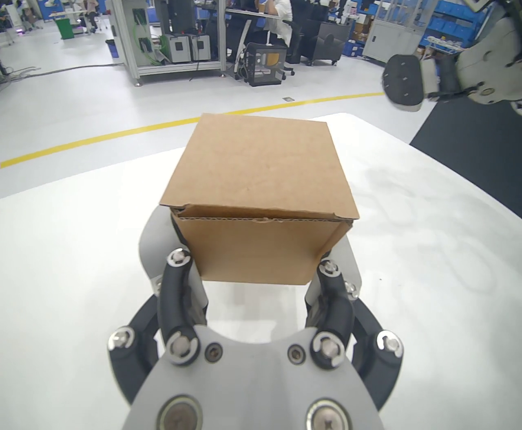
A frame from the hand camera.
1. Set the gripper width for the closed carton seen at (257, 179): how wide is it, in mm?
81 millimeters.
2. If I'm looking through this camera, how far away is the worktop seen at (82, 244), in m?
0.209 meters.
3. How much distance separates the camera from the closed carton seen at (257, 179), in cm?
8.8 centimeters.
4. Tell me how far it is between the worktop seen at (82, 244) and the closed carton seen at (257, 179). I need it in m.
0.234 meters.
